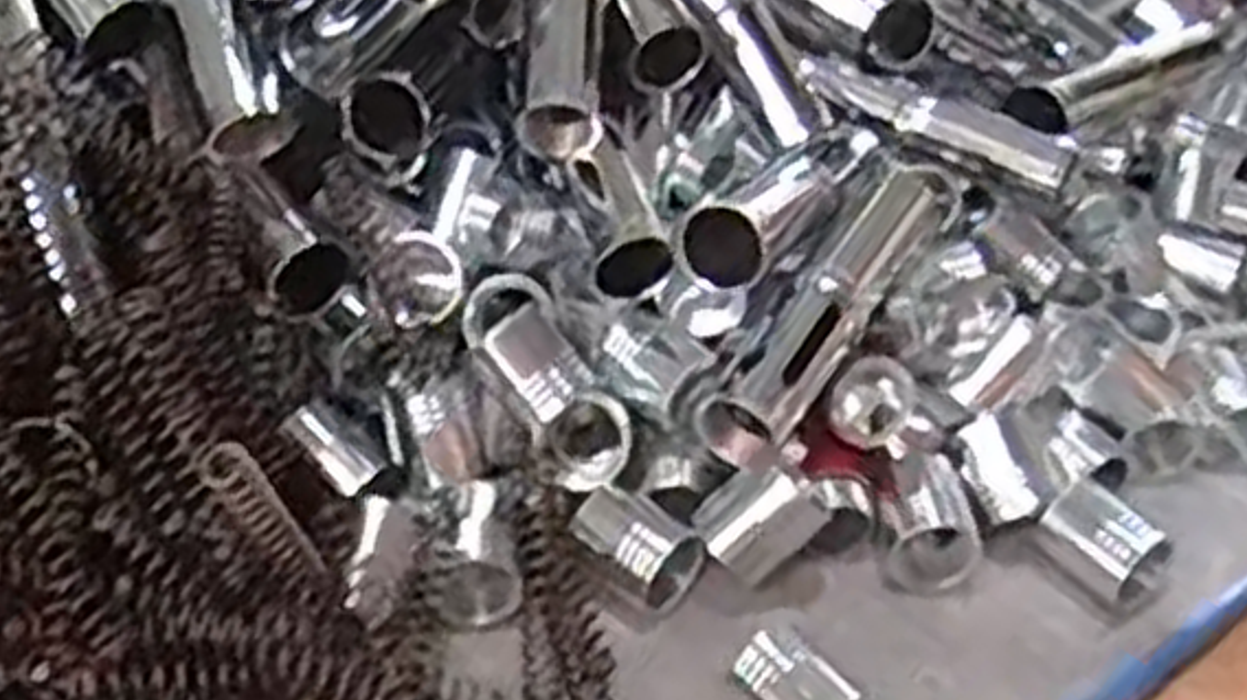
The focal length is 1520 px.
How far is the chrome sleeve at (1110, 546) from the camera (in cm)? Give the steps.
Opposite edges: (1048, 504), (1156, 590)
Physical size ≈ 4.4 cm
Size in the image = √((1156 - 1048)² + (590 - 504)²) = 138 px
Depth = focal length × physical size / size in the image = 1520 × 4.4 / 138 = 48.5 cm
